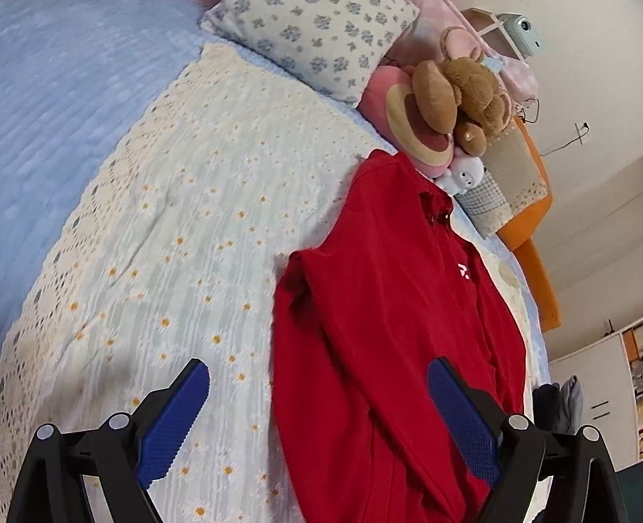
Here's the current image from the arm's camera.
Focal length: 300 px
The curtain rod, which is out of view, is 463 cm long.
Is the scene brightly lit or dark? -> The scene is brightly lit.
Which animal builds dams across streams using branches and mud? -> Beavers build dams out of branches and mud.
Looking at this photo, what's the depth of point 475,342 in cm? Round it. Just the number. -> 39
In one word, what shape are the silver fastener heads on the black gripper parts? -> Round
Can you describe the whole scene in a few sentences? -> A red long-sleeved garment lies on a bed covered with a pale, flower-patterned spread over light blue bedding. Pillows and plush toys, including a brown one, are gathered at the far side, with pale walls and a white cabinet beyond. Two black gripper fingers with blue pads reach in from the bottom of the view.
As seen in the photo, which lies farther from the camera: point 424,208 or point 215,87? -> point 424,208
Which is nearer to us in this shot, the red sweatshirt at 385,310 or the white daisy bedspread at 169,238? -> white daisy bedspread
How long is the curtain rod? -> The curtain rod is 463 cm long.
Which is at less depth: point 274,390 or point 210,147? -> point 274,390
